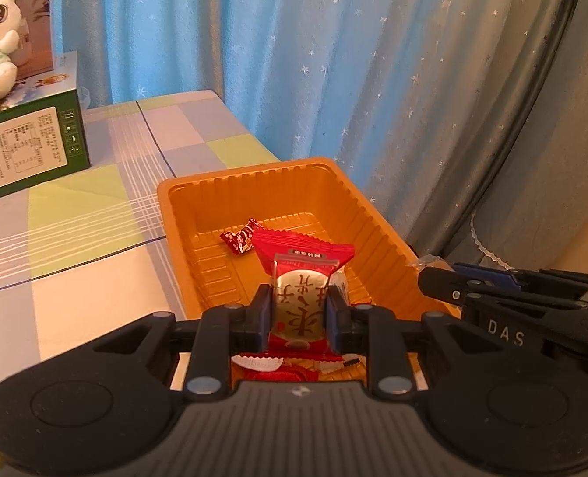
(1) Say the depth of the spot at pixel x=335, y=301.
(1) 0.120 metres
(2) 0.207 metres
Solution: (1) 0.120 metres
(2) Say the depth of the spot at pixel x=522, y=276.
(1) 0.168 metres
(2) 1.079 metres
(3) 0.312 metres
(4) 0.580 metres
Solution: (1) 0.168 metres
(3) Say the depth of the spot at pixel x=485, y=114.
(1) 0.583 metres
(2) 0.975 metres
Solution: (2) 0.975 metres
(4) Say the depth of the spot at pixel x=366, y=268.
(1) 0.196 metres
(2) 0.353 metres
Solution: (2) 0.353 metres
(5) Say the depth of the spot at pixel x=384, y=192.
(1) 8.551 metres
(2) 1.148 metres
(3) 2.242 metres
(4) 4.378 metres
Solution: (2) 1.148 metres
